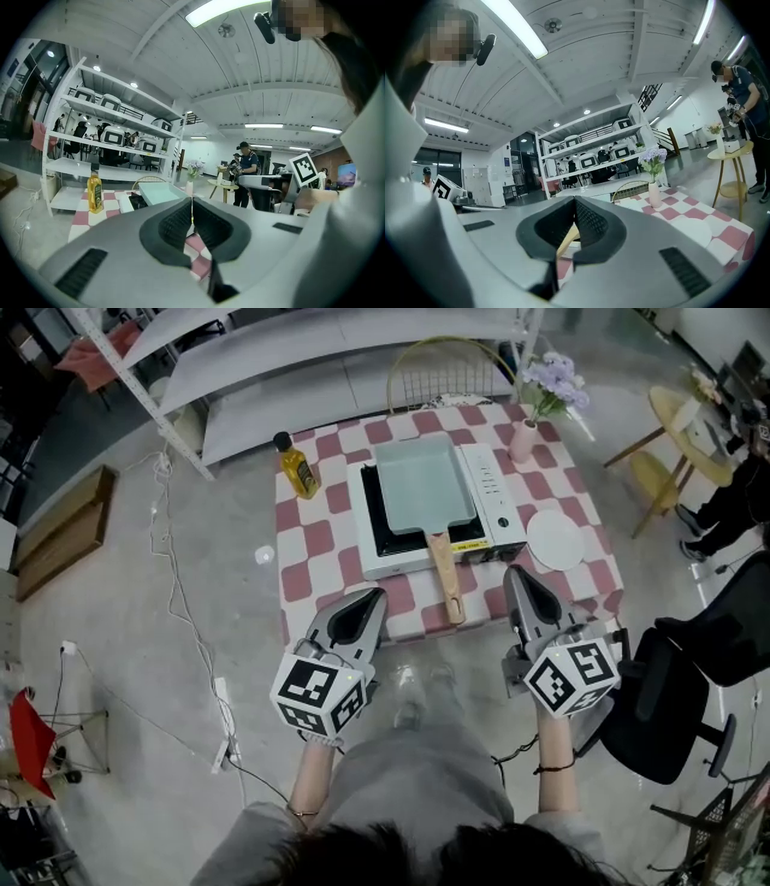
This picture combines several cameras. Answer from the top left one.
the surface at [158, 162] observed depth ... 2.14 meters.
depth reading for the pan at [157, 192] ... 0.36 meters.
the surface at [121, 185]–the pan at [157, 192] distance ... 1.66 meters.
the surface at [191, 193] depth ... 0.60 meters.
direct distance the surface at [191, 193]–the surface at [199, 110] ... 2.83 meters.
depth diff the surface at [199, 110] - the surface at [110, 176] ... 1.93 meters.
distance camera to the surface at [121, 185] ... 1.43 meters.
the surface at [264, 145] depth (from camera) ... 4.15 meters.
